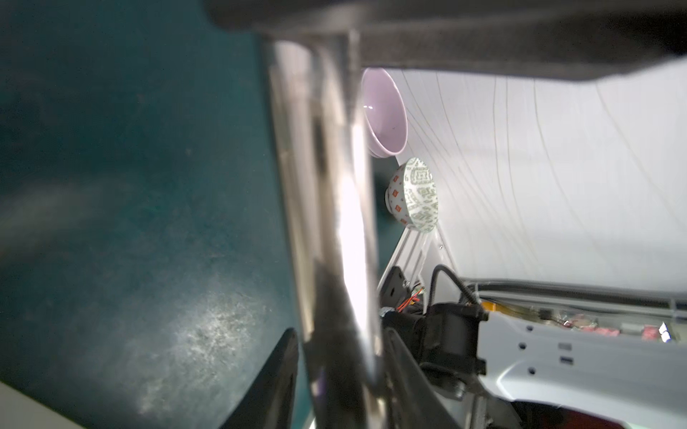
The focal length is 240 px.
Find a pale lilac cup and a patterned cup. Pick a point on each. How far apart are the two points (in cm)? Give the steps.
Pale lilac cup: pixel (390, 99), depth: about 34.6 cm
Patterned cup: pixel (411, 198), depth: about 37.3 cm
Offset across the image: about 13.9 cm
Depth offset = 37.3 - 34.6 = 2.7 cm
Distance = sqrt(offset across the image^2 + depth offset^2) = sqrt(13.9^2 + 2.7^2) = 14.2 cm
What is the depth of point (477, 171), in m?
0.452
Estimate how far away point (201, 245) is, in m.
0.196
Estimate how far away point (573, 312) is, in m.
0.481
